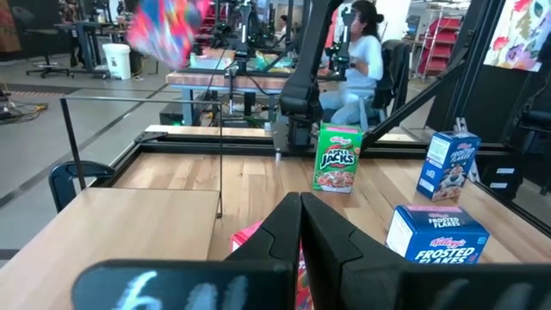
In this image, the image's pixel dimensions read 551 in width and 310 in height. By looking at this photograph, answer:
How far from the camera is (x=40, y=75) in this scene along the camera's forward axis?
475.7 cm

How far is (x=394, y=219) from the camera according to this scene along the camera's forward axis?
0.285 metres

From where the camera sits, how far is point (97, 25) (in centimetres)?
429.6

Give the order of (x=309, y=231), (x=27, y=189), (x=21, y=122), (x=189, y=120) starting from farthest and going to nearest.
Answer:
(x=21, y=122), (x=27, y=189), (x=189, y=120), (x=309, y=231)

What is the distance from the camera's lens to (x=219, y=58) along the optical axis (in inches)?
71.64

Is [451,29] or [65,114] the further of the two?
[451,29]

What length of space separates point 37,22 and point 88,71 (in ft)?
3.033

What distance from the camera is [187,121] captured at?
5.747 ft

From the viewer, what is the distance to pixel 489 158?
701 millimetres

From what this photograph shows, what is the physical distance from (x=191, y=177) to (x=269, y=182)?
0.497 ft

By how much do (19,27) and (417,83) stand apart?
6414 mm

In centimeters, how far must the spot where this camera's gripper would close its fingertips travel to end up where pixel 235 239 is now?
13.5

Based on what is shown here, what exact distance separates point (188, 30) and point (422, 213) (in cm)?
35.4

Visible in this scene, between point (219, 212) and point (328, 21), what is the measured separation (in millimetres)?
455

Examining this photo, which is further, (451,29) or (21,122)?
(451,29)

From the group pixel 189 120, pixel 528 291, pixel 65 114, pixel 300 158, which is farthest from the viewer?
pixel 189 120

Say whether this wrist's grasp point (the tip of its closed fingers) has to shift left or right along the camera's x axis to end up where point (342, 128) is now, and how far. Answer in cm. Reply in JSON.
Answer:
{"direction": "right", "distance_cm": 10.3}

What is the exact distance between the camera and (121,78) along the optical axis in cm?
481.9

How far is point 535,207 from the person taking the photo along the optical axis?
212.6cm

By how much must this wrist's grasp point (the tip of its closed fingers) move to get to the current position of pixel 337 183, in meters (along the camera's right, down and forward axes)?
(0.103, 0.031, 0.413)

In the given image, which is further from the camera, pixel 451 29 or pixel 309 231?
pixel 451 29

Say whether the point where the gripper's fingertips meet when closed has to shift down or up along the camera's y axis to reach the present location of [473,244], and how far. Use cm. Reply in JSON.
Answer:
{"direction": "down", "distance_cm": 6.0}

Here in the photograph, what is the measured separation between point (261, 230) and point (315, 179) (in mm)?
464

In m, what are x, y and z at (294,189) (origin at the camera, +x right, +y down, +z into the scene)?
(0.031, 0.062, 0.529)

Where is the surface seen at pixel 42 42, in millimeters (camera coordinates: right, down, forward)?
(-3999, -1953, 4698)

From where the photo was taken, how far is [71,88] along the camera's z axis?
4211 mm

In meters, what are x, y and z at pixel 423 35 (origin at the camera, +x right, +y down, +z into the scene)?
(2.326, -1.941, 4.411)
